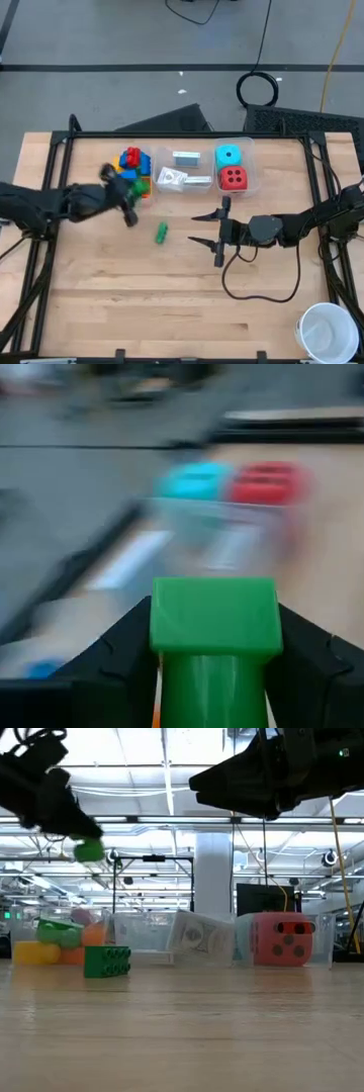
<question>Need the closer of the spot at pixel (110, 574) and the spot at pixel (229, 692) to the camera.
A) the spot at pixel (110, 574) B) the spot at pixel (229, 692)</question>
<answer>B</answer>
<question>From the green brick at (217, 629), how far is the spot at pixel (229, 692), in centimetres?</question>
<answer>1.4 cm</answer>
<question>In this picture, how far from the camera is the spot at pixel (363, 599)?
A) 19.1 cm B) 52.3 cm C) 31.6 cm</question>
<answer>C</answer>
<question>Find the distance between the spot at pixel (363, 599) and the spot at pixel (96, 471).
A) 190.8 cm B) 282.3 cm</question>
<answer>B</answer>
